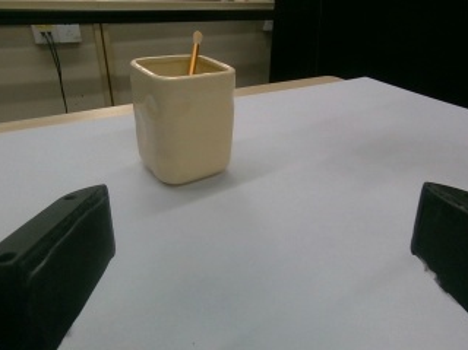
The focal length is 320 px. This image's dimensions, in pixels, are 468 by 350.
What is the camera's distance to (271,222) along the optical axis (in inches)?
11.06

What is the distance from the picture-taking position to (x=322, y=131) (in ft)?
1.498

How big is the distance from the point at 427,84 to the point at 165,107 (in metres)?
1.138

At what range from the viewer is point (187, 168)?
306 mm

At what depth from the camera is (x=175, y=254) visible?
242mm

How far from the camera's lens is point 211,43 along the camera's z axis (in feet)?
5.530

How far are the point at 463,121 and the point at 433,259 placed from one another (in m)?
0.561

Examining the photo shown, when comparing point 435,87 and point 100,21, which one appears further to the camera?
point 435,87

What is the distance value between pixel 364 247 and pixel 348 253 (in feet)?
0.056

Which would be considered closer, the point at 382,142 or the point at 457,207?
the point at 457,207

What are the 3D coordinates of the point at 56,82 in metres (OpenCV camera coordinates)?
(-0.746, -0.390, 1.312)

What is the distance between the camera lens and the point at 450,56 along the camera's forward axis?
3.310 feet

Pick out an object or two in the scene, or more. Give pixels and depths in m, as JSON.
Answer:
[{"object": "wooden stick", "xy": [193, 51], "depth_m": 0.329}, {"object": "cream square cup", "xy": [183, 117], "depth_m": 0.276}]

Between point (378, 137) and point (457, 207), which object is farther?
point (378, 137)

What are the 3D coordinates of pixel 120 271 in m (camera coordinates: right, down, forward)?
(-0.081, 0.070, 0.225)

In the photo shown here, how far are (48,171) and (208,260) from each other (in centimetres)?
20.9

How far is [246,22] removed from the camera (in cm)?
175.9

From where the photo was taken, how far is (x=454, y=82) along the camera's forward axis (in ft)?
3.357
